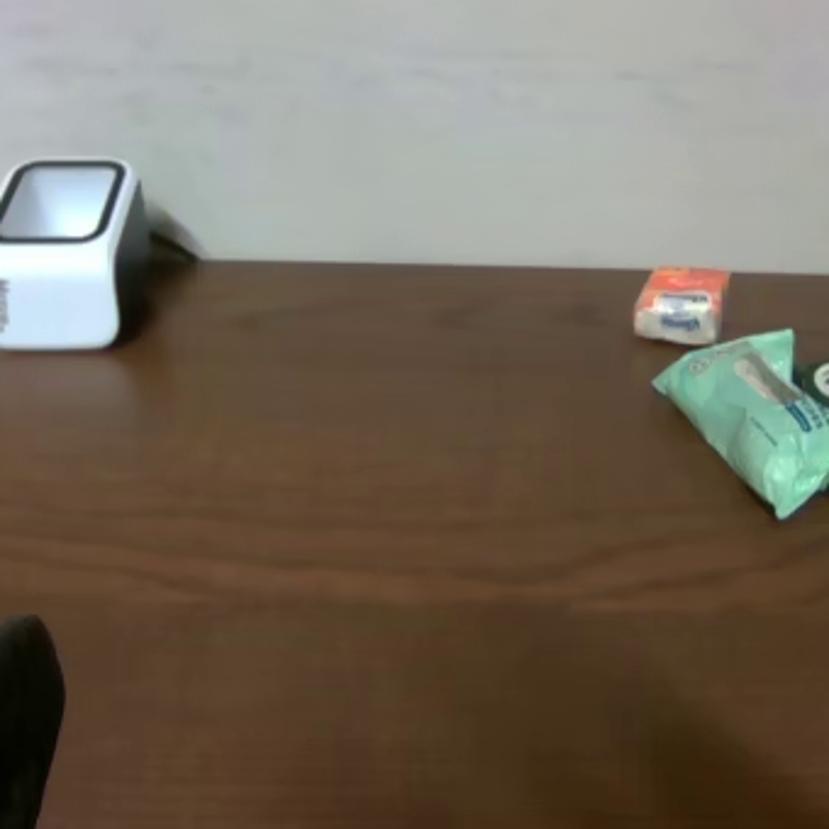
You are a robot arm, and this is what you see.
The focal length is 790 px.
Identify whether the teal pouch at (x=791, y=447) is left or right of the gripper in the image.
Hmm, right.
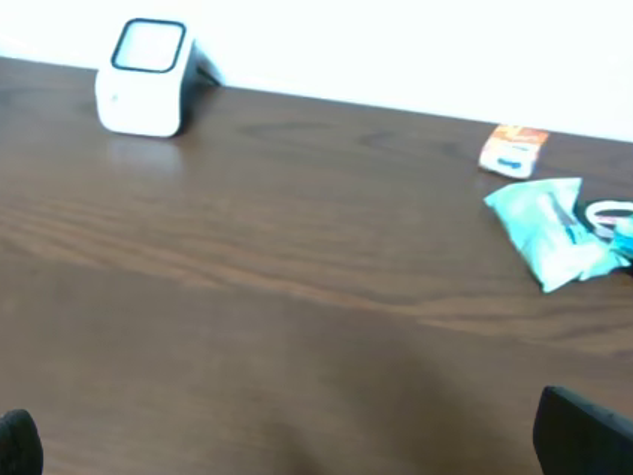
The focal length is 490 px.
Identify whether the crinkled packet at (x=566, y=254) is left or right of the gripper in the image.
Hmm, right.
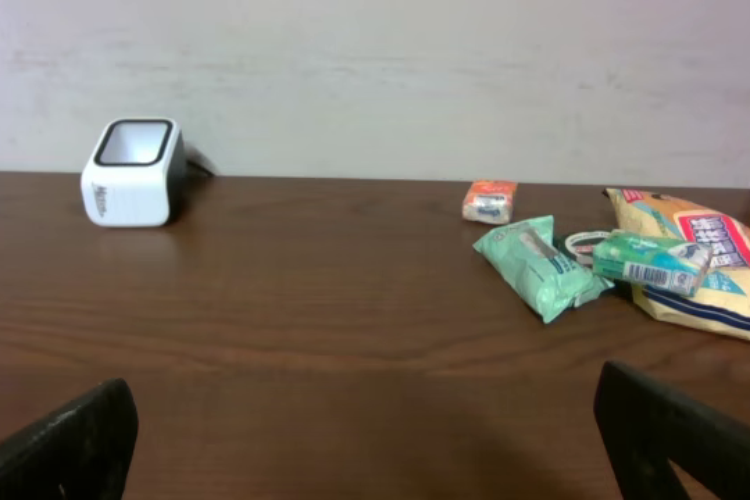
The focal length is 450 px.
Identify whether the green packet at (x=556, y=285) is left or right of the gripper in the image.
Hmm, right.
